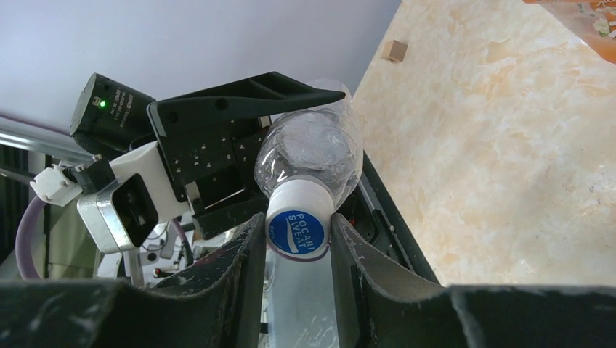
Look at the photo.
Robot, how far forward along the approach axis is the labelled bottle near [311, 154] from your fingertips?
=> 3.5 centimeters
